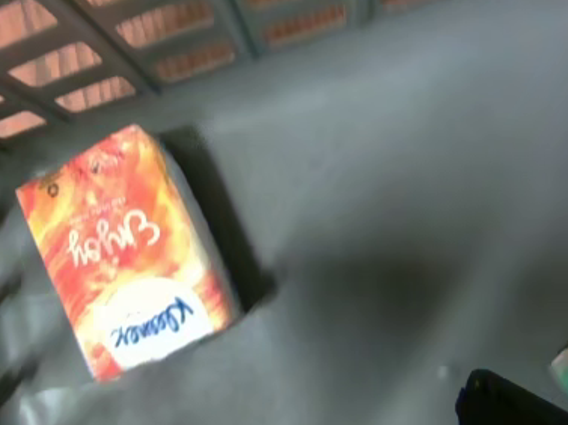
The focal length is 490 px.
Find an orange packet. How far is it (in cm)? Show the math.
Position in the image: (139, 282)
Edges: (77, 157), (169, 352)
Size in the image = sqrt((169 - 77)^2 + (352 - 157)^2) = 216 px
Actual size ≈ 7.0 cm
Distance = focal length * actual size / size in the image = 490 * 7.0 / 216 = 15.9 cm
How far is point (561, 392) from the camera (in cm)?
14.7
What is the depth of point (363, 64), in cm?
16.1
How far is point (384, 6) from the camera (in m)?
0.144
